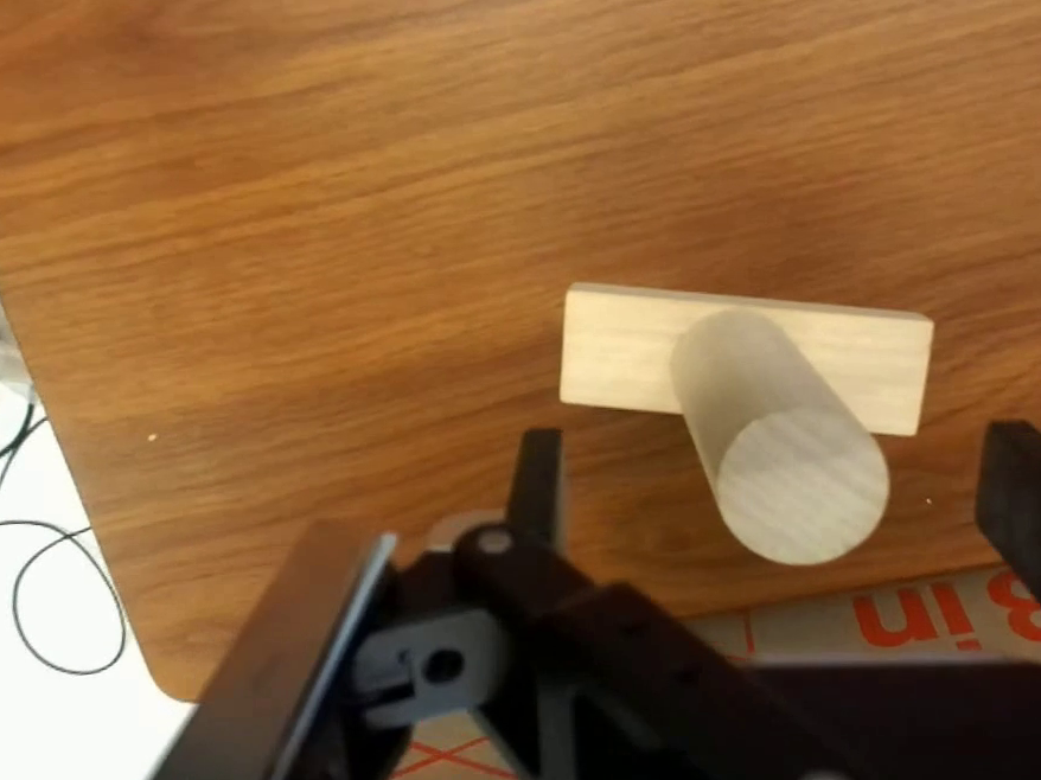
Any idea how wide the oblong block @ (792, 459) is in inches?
1.2 in

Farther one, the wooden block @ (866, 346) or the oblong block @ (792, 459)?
The wooden block

